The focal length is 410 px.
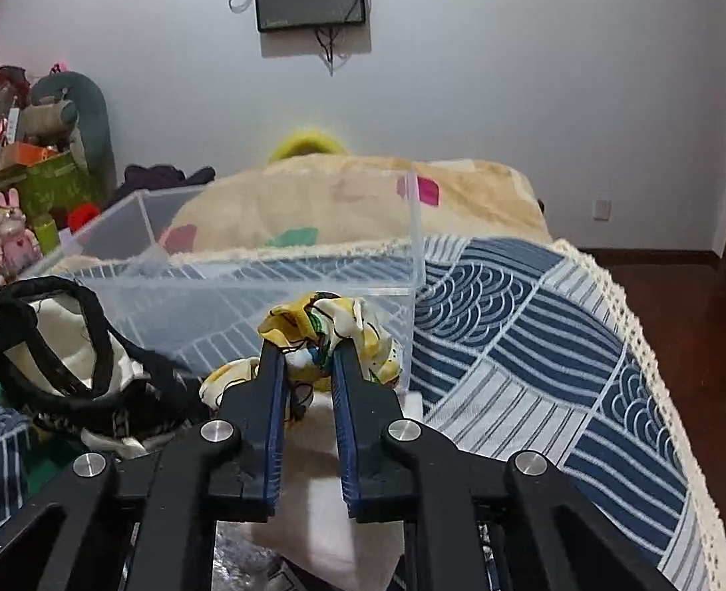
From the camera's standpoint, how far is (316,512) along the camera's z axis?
4.14 inches

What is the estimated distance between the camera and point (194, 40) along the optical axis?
128.2cm

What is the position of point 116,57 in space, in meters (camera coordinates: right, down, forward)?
(-1.023, -0.999, 1.294)

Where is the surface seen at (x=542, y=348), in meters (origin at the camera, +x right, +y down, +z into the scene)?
(0.105, 0.032, 0.222)

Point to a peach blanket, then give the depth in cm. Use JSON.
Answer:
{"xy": [349, 198], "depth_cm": 31.9}

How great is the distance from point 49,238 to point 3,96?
113.0cm

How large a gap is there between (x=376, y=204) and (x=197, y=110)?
4.805 feet

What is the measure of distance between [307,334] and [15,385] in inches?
4.90

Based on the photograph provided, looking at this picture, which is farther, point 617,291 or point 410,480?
point 617,291

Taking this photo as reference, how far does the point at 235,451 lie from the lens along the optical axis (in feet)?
0.245

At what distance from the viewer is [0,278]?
0.807 meters

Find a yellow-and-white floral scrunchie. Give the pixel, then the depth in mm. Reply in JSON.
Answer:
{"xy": [335, 324], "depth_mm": 121}

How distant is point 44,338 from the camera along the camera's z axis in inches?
5.94

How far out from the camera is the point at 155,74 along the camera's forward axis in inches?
53.07

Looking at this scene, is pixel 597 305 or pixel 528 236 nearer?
pixel 597 305

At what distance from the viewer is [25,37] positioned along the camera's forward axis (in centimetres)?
117.6

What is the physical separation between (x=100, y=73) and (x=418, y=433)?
76.72 inches

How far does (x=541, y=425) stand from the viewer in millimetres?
185

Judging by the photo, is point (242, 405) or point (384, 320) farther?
point (384, 320)
